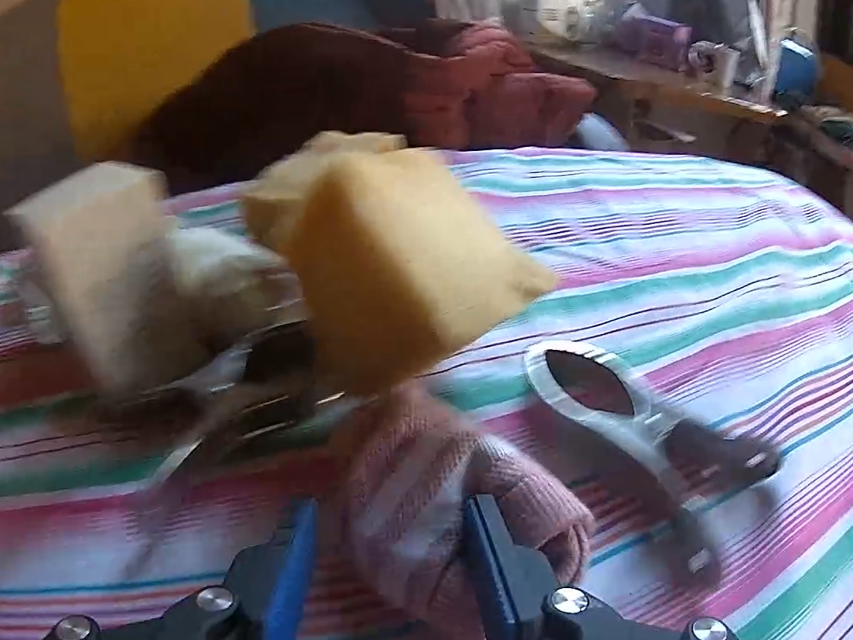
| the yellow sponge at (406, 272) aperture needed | 71 millimeters |
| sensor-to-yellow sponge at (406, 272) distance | 136 millimeters |
